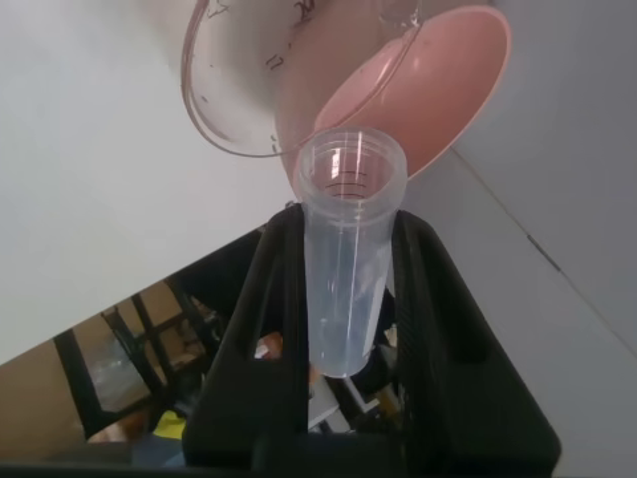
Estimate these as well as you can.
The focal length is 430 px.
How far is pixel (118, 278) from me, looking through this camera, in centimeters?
36.3 cm.
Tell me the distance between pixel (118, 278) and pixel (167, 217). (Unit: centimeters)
8.1 cm.
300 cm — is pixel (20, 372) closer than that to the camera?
Yep.
